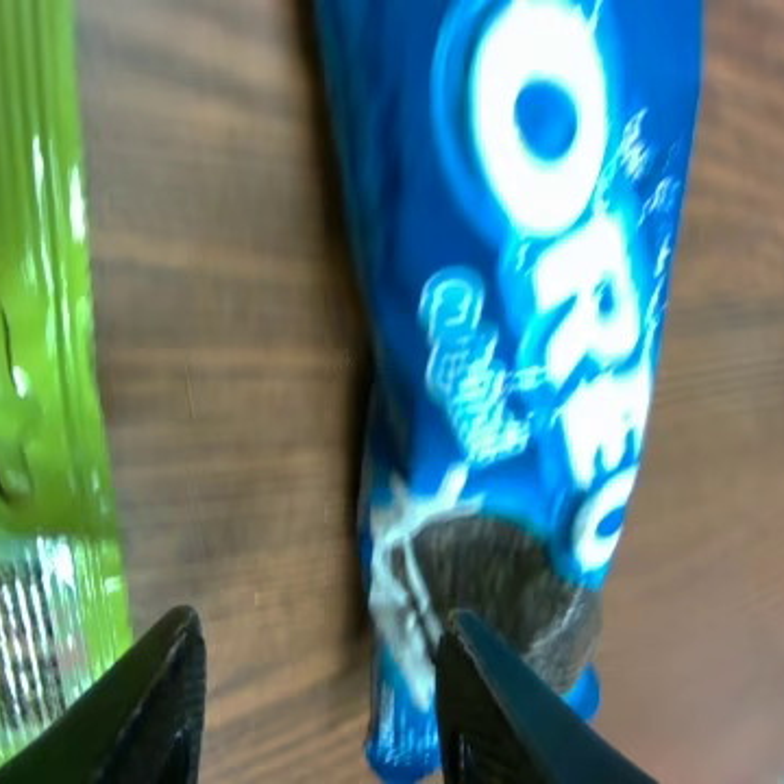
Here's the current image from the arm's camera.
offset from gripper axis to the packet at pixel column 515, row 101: 0.029 m right, then 0.067 m up.
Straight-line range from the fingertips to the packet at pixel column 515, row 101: 0.084 m.
